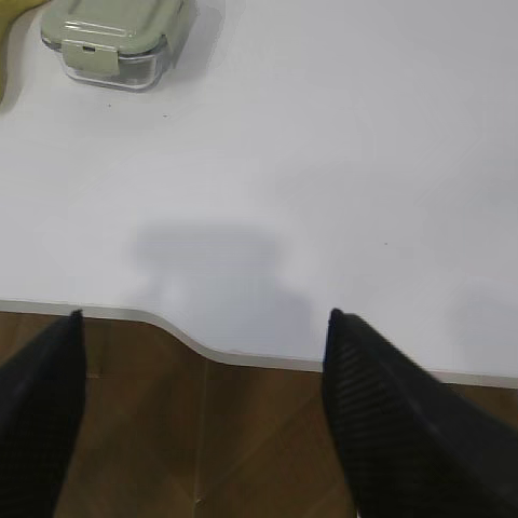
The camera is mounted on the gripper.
In the image, does the lunch box seen at column 118, row 37 appear to the left of the gripper? Return a boolean.
true
The lunch box seen at column 118, row 37 is the target. Which way does the curved cut-out seen at column 206, row 350 have to move in the image to reach it, right or left?
left
With respect to the picture, does the curved cut-out seen at column 206, row 350 head down or up to reach the lunch box seen at column 118, row 37?
up
